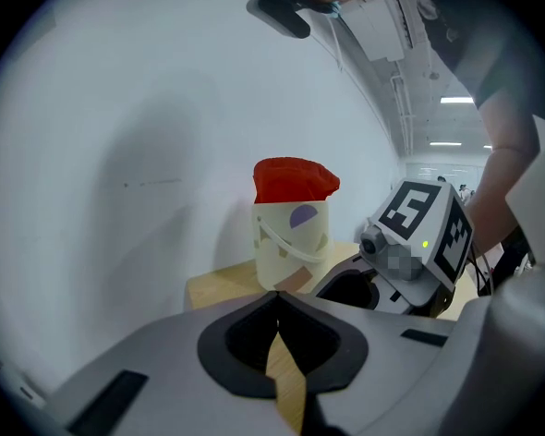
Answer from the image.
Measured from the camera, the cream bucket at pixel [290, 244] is 25 cm away.
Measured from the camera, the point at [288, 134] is 52 cm away.
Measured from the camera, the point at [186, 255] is 33 cm away.
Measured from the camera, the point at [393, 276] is 10 cm away.
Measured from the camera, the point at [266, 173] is 24 cm away.
